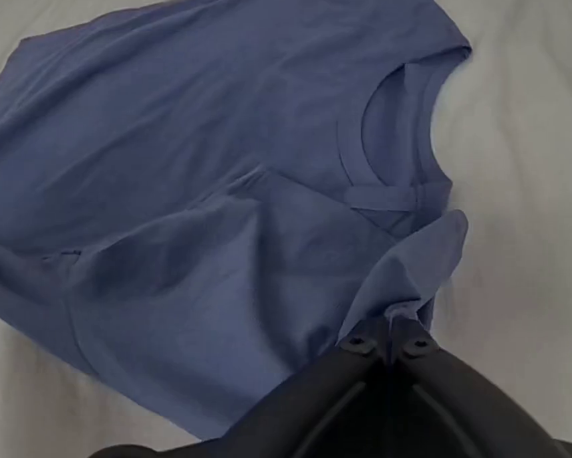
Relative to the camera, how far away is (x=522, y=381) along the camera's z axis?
166 mm

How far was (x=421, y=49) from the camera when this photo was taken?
0.277 metres

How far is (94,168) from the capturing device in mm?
300

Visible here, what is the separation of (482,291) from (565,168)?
0.110 metres

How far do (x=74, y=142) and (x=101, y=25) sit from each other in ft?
0.678

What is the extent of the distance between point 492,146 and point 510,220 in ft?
0.195

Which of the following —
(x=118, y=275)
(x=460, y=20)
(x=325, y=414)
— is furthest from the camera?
(x=460, y=20)

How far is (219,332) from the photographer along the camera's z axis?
0.211 meters

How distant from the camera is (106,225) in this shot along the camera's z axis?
27.3 centimetres

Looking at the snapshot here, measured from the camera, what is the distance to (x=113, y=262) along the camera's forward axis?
24.5cm

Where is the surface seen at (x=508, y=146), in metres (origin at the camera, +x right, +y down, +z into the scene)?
(0.153, -0.055, 0.226)

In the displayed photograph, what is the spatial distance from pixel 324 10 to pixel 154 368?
335 mm

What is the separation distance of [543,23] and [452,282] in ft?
0.934

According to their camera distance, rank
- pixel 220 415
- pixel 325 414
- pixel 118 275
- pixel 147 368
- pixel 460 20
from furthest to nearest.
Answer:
pixel 460 20 > pixel 118 275 > pixel 147 368 > pixel 220 415 > pixel 325 414

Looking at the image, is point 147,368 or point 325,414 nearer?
point 325,414

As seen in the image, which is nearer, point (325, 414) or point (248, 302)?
point (325, 414)

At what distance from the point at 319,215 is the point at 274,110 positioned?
0.332 ft

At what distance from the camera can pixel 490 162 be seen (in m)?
0.226

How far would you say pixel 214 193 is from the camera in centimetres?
26.2

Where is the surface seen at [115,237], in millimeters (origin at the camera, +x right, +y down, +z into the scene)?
(-121, 10, 259)

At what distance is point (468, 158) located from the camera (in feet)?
0.758

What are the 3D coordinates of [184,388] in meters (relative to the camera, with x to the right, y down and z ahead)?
(-0.061, 0.090, 0.205)

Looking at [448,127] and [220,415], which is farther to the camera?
[448,127]
